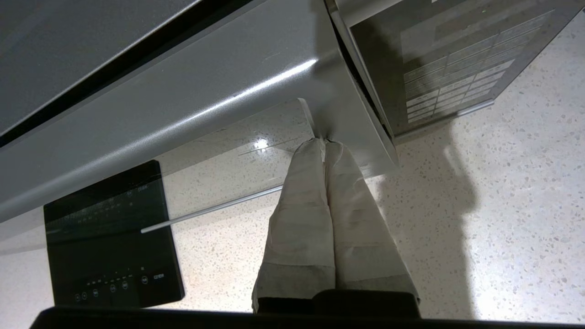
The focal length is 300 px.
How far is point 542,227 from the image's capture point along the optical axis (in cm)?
28.8

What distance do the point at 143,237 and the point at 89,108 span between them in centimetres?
43.6

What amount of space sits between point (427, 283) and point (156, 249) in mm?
408

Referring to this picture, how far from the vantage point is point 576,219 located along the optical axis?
10.94 inches

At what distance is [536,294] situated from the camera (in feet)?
0.944

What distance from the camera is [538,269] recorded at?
0.288 m

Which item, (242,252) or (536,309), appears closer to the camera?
(536,309)

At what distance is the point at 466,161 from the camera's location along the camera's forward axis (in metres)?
0.317

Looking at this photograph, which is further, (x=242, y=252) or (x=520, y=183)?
(x=242, y=252)

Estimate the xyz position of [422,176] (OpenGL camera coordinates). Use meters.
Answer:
(0.148, -0.011, -0.334)

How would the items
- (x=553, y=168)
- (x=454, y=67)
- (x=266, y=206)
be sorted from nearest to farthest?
(x=454, y=67), (x=553, y=168), (x=266, y=206)

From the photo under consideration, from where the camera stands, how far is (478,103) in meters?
0.263

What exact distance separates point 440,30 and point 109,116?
135 mm

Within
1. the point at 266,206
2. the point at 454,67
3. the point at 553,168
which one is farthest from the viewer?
the point at 266,206

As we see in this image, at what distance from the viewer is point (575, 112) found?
0.280 meters

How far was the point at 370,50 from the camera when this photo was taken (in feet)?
0.376

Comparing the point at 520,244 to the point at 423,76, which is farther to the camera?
the point at 520,244

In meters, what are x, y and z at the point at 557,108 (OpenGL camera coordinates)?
(0.263, 0.059, -0.286)

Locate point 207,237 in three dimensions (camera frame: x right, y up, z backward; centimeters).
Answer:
(-13.1, -10.7, -44.8)

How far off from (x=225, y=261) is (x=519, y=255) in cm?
36.3

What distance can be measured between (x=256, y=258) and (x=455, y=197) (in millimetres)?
266

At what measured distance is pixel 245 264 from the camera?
1.375 feet

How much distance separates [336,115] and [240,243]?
1.125ft
